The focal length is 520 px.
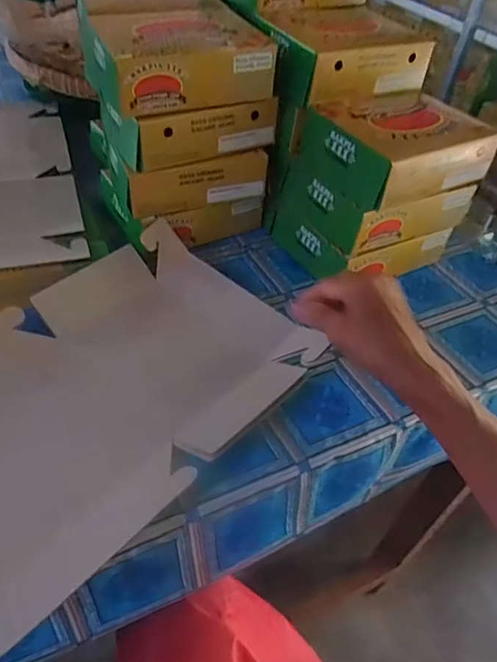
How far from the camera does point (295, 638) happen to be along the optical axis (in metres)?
0.568

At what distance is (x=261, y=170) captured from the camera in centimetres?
57.4

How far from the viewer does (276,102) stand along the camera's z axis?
53.5 centimetres

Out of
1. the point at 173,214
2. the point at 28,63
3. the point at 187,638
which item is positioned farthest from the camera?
the point at 28,63

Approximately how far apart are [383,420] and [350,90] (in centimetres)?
33.7

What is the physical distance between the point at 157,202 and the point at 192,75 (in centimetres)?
12.8

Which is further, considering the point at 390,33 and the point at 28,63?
the point at 28,63

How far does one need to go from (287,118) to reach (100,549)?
451 millimetres

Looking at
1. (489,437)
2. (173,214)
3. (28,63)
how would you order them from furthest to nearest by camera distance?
(28,63) → (173,214) → (489,437)

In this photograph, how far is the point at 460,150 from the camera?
1.663 feet

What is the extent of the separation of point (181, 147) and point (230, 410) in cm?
27.2

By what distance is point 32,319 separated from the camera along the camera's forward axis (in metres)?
0.477

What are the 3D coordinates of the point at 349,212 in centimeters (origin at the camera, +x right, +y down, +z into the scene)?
(9.9, -11.7, 51.6)

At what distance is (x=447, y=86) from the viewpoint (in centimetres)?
109.1

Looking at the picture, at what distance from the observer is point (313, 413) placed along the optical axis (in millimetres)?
456

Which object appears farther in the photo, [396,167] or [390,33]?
[390,33]

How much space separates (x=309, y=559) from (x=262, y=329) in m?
0.677

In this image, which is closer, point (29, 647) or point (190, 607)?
point (29, 647)

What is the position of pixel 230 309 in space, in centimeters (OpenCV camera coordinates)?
(-1.9, -2.3, 55.9)

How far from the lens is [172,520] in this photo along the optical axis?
1.230ft

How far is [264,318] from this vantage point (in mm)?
556

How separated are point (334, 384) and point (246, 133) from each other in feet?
0.906

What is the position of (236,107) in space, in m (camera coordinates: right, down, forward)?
(-0.012, -0.224, 0.521)
